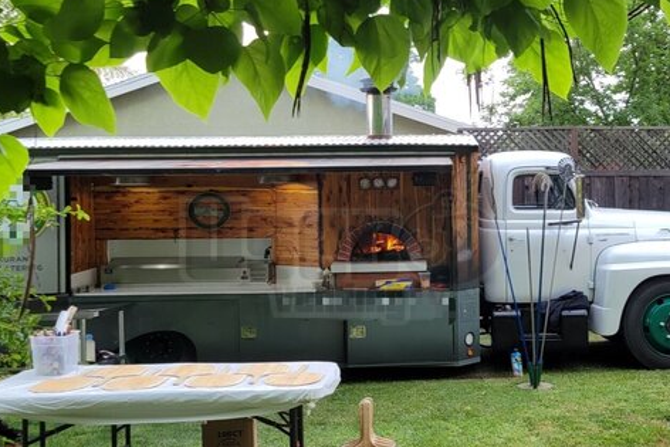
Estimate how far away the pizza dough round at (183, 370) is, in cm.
333.0
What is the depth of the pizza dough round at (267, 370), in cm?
329.9
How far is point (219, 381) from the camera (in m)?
3.020
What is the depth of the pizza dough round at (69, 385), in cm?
300.6
